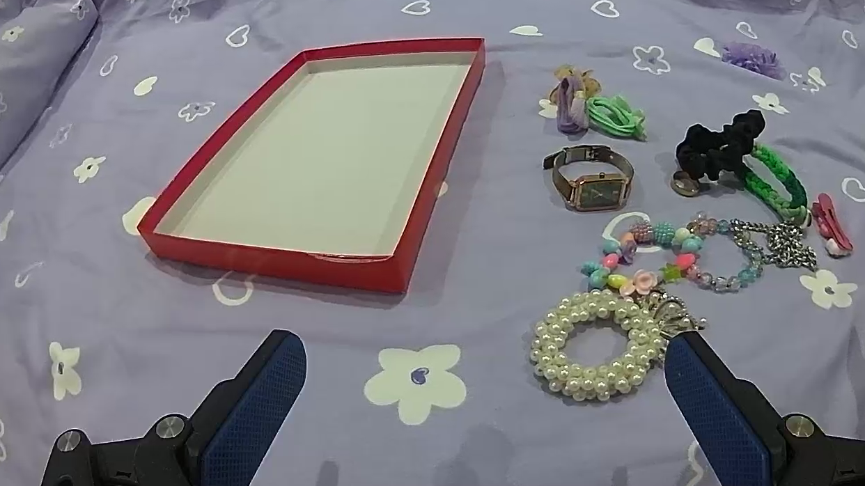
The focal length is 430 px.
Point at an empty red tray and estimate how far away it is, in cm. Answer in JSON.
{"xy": [437, 166], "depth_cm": 27.2}
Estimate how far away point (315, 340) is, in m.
0.193
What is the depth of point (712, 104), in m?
0.374
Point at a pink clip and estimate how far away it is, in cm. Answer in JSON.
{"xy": [831, 223], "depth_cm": 24.4}
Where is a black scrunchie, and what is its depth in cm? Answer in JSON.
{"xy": [717, 144], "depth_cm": 28.2}
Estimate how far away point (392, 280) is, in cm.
21.2
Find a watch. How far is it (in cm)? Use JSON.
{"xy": [591, 184], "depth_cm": 26.4}
